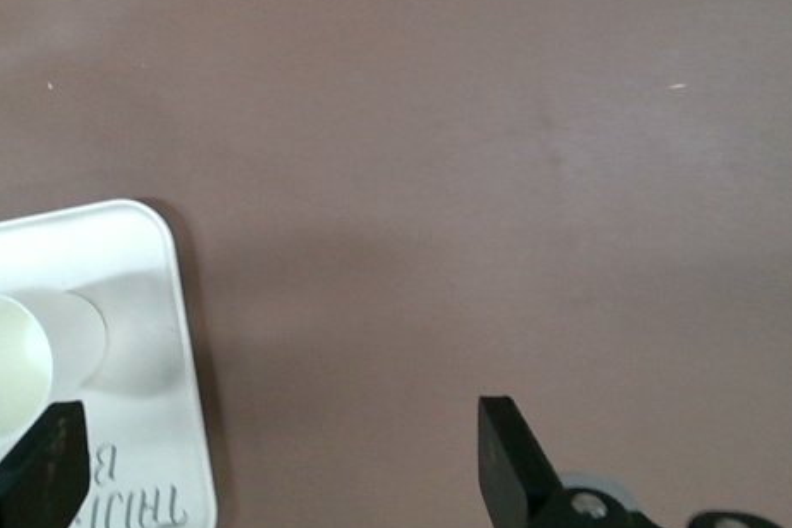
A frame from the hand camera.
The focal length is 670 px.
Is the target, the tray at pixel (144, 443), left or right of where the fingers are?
Left.

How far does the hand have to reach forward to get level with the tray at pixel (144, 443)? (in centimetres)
22.5 centimetres.

